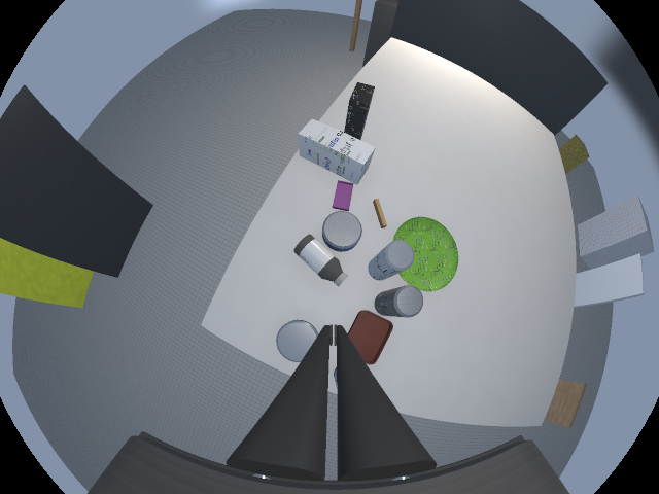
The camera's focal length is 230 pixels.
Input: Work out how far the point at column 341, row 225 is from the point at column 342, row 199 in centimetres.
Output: roughly 8.8 centimeters
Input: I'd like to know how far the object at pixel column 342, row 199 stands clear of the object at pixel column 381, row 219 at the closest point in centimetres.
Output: roughly 5.4 centimeters
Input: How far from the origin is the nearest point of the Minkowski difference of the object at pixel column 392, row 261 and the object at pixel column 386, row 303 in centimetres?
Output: roughly 2.5 centimeters
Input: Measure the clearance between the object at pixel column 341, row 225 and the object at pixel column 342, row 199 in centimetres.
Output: roughly 1.6 centimeters
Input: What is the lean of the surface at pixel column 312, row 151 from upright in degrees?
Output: roughly 0°
